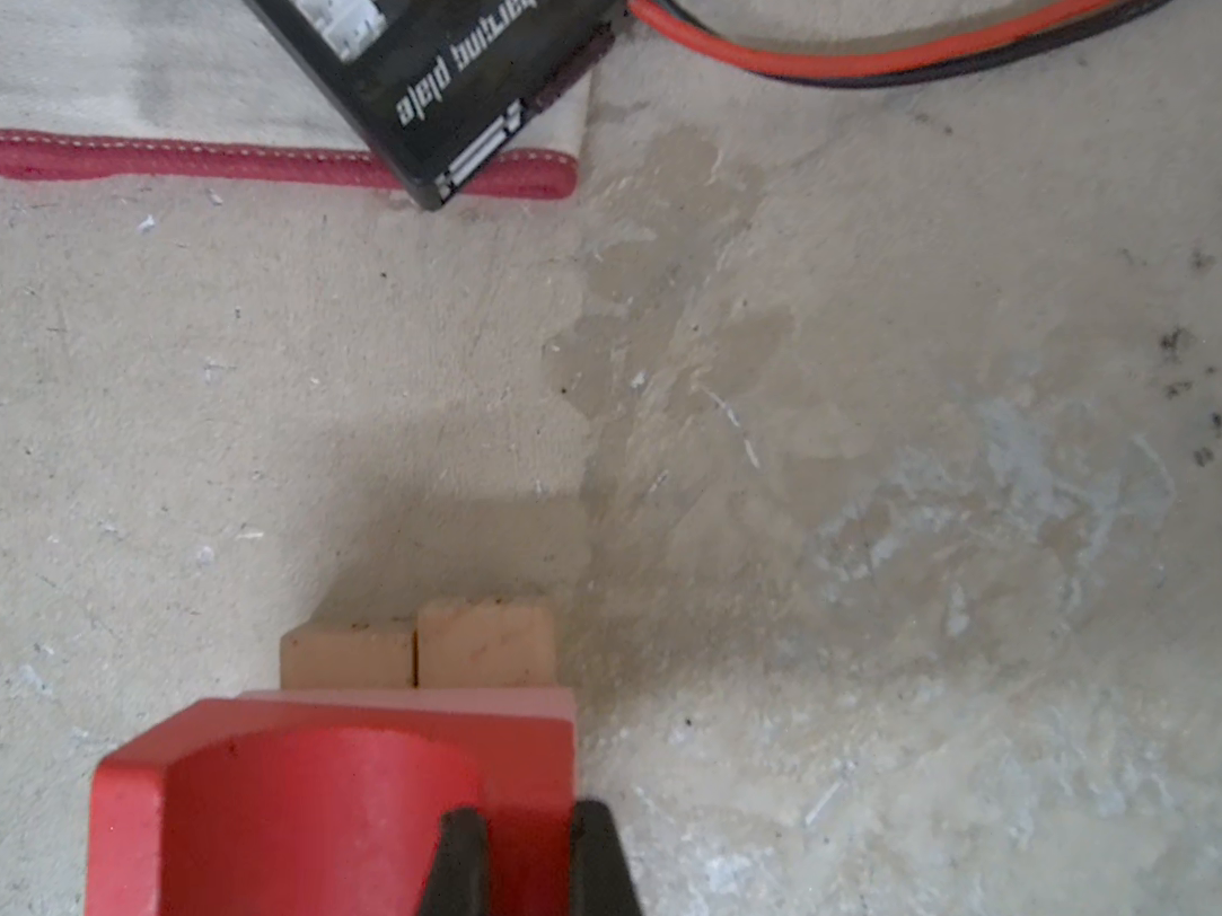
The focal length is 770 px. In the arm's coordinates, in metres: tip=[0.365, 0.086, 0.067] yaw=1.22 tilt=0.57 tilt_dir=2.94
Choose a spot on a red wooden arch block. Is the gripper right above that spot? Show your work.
Red wooden arch block: at (297, 839)
Where the gripper would land: (529, 727)
Gap right in the image ≈ -0.030 m
Gap up in the image ≈ -0.002 m
Image right, in the arm's axes = (cos(yaw), sin(yaw)) = (cos(1.22), sin(1.22)) = (0.344, 0.939)
Image up, in the arm's axes = (-sin(yaw), cos(yaw)) = (-0.939, 0.344)
Move = gap right × image right + gap up × image up = -0.030 × (0.344, 0.939) + (-0.002) × (-0.939, 0.344) = (-0.008, -0.029) m
New position = tip + move = (0.365, 0.086) + (-0.008, -0.029) = (0.357, 0.057) m
Distance to move = √((-0.008)² + (-0.029)²) = 0.030 m
Lined up (within 0.02 m)? 0.030 ≥ 0.02, so no
